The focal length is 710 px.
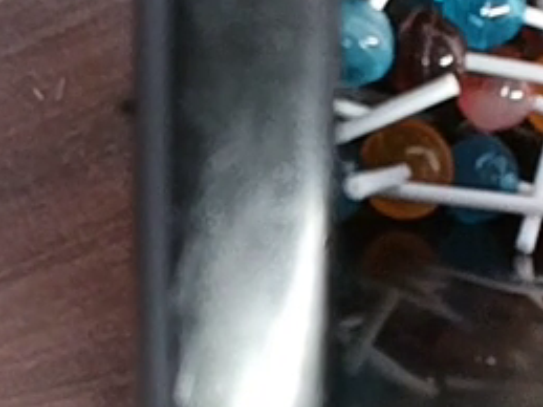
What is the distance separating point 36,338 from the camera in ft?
0.590

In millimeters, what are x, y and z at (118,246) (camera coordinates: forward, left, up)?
(182, 40, -11)

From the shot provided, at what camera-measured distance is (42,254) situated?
0.180 meters

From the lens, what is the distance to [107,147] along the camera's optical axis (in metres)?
0.181

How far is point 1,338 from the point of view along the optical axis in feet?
0.587

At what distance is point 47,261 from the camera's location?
0.180 metres

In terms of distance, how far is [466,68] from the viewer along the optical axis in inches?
4.58

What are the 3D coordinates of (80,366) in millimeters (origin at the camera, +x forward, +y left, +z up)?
(181, 51, -44)

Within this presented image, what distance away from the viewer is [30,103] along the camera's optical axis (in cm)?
17.8

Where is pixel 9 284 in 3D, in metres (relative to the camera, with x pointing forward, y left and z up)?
(0.179, 0.070, -0.022)

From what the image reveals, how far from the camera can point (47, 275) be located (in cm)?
18.0

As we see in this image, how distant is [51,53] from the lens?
0.178m
